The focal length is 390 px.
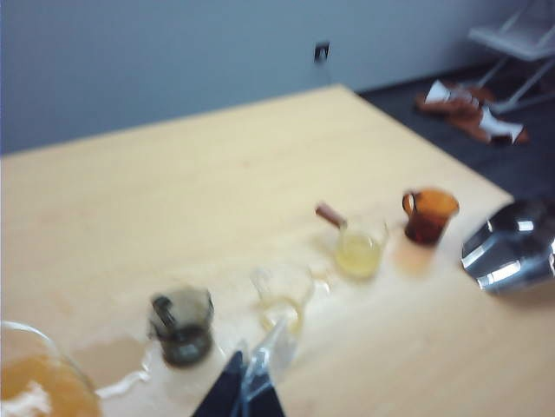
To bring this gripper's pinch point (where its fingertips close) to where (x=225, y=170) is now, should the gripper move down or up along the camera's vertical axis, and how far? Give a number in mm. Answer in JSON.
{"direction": "up", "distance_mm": 102}

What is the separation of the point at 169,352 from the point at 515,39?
3.02 m

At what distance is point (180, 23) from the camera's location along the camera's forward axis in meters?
1.66

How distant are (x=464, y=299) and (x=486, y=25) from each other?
3.04 meters

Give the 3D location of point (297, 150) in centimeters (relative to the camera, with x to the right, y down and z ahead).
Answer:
(2.3, -10.6, 70.7)

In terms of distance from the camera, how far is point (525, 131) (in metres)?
2.36

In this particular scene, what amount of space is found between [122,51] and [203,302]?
59.69 inches

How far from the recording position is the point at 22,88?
57.60 inches

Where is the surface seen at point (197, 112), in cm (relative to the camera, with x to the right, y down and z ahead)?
(-43.7, -48.4, 196.6)

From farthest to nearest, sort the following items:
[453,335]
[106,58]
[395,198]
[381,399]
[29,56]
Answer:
[106,58] > [29,56] > [395,198] > [453,335] > [381,399]

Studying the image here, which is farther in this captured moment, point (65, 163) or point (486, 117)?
point (486, 117)

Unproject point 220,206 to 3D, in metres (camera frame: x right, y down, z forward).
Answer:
(-0.095, -0.005, 0.580)

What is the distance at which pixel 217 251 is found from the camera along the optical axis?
1.678 feet

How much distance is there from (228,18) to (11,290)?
1.63 m

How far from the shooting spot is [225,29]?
179.3 centimetres

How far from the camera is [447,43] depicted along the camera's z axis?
2.77m

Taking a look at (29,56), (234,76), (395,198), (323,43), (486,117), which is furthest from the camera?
(486,117)

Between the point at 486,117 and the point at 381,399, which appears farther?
the point at 486,117

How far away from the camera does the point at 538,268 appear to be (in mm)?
498

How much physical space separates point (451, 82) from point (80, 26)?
256.8 cm

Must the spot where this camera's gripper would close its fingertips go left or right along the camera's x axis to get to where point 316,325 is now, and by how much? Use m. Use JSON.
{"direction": "right", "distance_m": 0.045}

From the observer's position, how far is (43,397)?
20.2cm

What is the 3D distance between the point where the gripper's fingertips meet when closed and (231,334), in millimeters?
345

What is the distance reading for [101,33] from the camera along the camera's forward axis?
4.924 ft

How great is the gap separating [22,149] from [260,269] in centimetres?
155.0

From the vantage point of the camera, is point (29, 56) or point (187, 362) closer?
point (187, 362)

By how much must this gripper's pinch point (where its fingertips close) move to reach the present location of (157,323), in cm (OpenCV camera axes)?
(-11.2, 7.0, 27.9)
